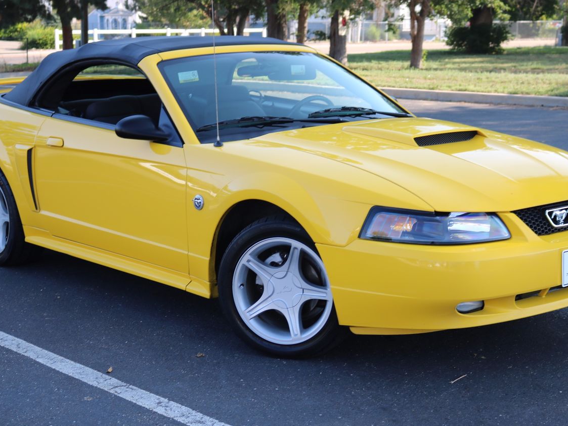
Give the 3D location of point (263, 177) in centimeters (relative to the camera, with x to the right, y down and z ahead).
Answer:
(-10, -16, 403)

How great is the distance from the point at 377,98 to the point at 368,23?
2749 inches

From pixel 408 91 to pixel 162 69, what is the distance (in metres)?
13.8

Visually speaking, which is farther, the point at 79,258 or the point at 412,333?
the point at 79,258

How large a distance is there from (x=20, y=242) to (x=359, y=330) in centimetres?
280

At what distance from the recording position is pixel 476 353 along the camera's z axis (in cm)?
419

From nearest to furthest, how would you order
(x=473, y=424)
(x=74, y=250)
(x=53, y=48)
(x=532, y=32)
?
1. (x=473, y=424)
2. (x=74, y=250)
3. (x=53, y=48)
4. (x=532, y=32)

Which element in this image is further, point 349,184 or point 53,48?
point 53,48

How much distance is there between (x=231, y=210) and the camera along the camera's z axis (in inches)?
167

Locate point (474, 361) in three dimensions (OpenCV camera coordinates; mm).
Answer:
(895, 699, 4081)

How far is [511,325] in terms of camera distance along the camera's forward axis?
15.0 feet

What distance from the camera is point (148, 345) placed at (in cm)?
442

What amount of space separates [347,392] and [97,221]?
1.89 m

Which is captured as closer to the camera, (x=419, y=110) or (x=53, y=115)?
(x=53, y=115)

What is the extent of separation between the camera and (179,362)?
4175mm

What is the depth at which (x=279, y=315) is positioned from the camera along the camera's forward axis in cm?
430

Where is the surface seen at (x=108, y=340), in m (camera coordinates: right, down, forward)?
(-0.91, 0.66, 4.51)

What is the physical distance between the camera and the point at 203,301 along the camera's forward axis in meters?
5.18

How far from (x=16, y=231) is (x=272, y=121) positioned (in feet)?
6.55

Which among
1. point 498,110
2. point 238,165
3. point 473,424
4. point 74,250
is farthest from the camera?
point 498,110

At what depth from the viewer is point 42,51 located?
43.4 m

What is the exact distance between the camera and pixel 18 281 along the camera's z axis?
564 centimetres

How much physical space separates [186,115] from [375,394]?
1.79 m
